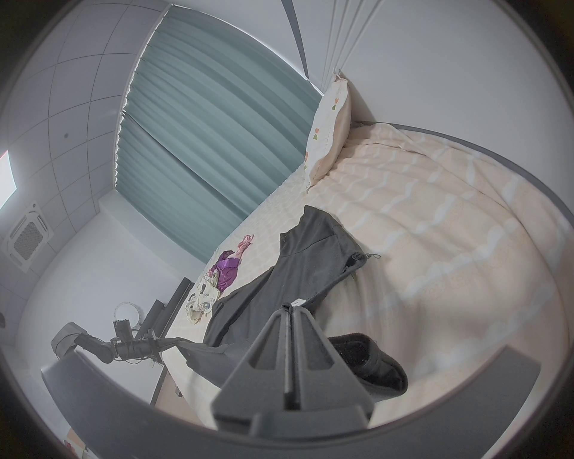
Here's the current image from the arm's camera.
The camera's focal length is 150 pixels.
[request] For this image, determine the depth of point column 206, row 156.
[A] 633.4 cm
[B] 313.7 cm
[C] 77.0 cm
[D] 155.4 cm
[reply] D
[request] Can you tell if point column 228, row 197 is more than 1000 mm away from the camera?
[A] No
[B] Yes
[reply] B
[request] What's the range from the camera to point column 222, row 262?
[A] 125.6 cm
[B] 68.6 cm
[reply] B
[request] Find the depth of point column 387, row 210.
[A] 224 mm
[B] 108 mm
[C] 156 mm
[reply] A
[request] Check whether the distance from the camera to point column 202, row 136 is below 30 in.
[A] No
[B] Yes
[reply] A
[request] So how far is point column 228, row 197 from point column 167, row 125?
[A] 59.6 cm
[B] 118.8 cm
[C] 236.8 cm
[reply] B
